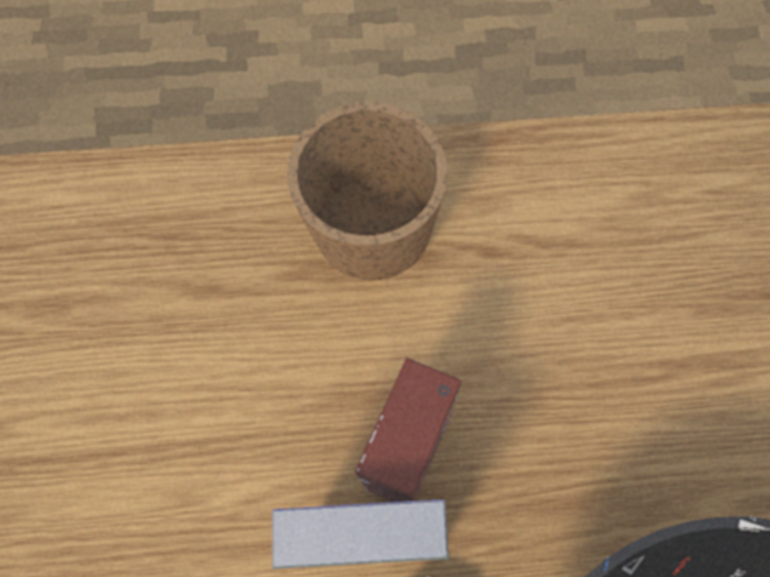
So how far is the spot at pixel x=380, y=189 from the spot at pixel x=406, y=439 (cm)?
16.2cm
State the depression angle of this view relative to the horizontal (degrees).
70 deg
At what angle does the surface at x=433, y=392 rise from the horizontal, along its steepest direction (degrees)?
0 deg
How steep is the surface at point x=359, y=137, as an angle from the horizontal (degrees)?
85 deg
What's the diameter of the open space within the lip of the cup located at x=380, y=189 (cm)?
6.1cm
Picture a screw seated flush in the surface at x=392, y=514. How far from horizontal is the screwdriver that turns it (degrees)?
90 deg
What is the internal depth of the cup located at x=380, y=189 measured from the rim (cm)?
5.3cm
